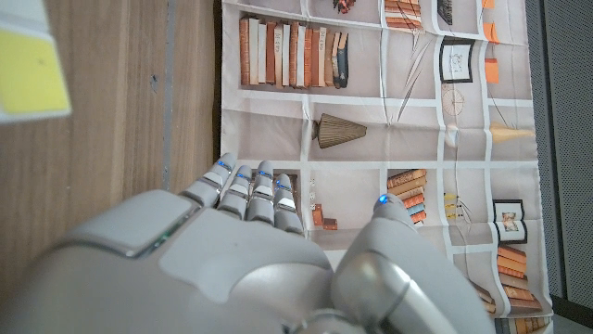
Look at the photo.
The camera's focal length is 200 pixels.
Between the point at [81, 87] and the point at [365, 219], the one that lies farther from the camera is the point at [365, 219].
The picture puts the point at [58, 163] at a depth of 0.111 metres.
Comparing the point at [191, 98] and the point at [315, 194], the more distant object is the point at [315, 194].
